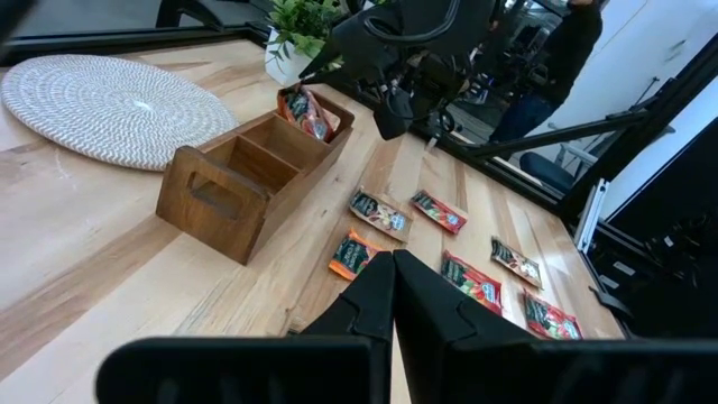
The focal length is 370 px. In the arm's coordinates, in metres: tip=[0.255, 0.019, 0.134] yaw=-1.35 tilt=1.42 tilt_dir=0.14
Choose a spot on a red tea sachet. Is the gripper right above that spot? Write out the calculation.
Red tea sachet: pixel (475, 284)
Where the gripper would land: below the picture
Error right in the picture ≈ 0.191 m
Error up in the picture ≈ 0.213 m
Picture right, in the arm's axes = (cos(yaw), sin(yaw)) = (cos(-1.35), sin(-1.35)) = (0.219, -0.976)
Picture up, in the arm's axes = (-sin(yaw), cos(yaw)) = (0.976, 0.219)
Move = error right × picture right + error up × picture up = 0.191 × (0.219, -0.976) + 0.213 × (0.976, 0.219) = (0.250, -0.140) m
New position = tip + move = (0.255, 0.019) + (0.250, -0.140) = (0.505, -0.121) m
Distance to move = √(0.250² + (-0.140)²) = 0.287 m
Lined up (within 0.02 m)? 0.287 ≥ 0.02, so no
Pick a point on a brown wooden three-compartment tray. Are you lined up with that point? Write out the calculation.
Brown wooden three-compartment tray: pixel (238, 181)
Where the gripper would land: below the picture
Error right in the picture ≈ -0.066 m
Error up in the picture ≈ 0.132 m
Picture right, in the arm's axes = (cos(yaw), sin(yaw)) = (cos(-1.35), sin(-1.35)) = (0.219, -0.976)
Picture up, in the arm's axes = (-sin(yaw), cos(yaw)) = (0.976, 0.219)
Move = error right × picture right + error up × picture up = -0.066 × (0.219, -0.976) + 0.132 × (0.976, 0.219) = (0.114, 0.093) m
New position = tip + move = (0.255, 0.019) + (0.114, 0.093) = (0.369, 0.112) m
Distance to move = √(0.114² + 0.093²) = 0.147 m
Lined up (within 0.02 m)? 0.147 ≥ 0.02, so no
